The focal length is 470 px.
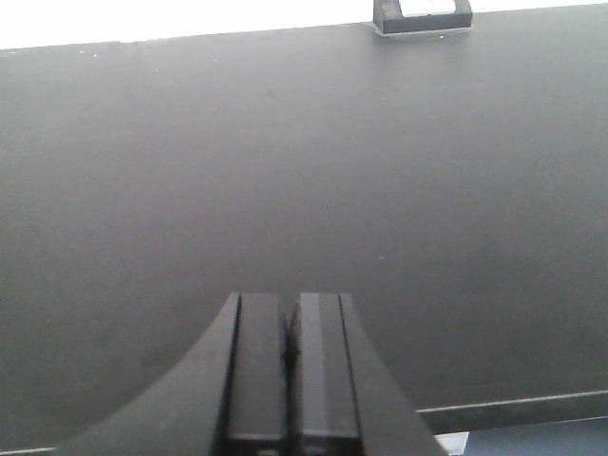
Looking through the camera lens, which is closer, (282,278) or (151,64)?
(282,278)

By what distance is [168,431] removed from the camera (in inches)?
2.62

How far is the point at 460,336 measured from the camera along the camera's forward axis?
0.896ft

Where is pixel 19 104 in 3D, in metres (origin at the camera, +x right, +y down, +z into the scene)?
(-0.362, -0.136, 0.625)

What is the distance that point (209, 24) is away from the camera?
891mm

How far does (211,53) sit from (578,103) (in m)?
0.533

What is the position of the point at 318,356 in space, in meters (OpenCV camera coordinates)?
(0.005, 0.029, 0.089)

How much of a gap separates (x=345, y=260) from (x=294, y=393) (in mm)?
253

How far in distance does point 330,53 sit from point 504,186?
1.378 ft

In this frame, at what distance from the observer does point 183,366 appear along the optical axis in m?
0.085

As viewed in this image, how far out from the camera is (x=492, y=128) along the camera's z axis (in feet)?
1.586

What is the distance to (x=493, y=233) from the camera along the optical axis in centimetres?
34.8

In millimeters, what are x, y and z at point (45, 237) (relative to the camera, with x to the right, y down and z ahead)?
(-199, 25, 379)

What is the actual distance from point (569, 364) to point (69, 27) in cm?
91.6

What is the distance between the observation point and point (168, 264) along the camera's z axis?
1.114 feet

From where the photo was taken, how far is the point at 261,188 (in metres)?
0.420

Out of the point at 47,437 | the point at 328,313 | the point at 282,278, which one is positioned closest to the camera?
the point at 328,313

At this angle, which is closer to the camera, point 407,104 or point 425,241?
point 425,241

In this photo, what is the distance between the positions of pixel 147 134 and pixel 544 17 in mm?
709

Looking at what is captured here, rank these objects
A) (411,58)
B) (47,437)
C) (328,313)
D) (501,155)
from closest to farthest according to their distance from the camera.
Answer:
(328,313) < (47,437) < (501,155) < (411,58)

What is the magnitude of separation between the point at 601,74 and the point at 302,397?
66.1cm

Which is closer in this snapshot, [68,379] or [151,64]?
[68,379]

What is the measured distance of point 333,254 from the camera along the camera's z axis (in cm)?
33.8
